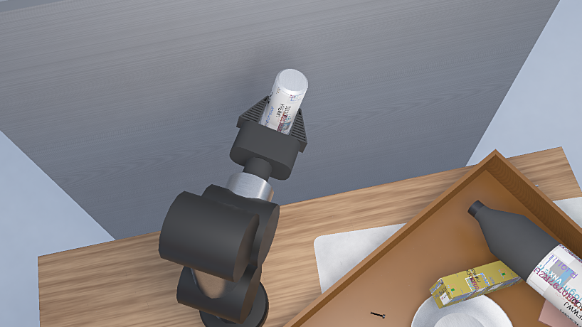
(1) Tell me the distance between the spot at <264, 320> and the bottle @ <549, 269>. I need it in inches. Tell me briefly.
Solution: Looks like 19.5 in.
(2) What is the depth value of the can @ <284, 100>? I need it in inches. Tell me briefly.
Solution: Somewhere near 37.4 in.
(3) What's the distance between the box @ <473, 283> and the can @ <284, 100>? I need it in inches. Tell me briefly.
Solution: Approximately 17.7 in.
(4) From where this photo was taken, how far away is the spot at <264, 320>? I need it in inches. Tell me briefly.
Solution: It's 42.1 in away.
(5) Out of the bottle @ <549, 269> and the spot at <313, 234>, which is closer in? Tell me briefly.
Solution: Closer: the bottle @ <549, 269>
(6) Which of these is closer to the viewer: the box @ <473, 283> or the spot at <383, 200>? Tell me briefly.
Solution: The box @ <473, 283>, by the look of it.
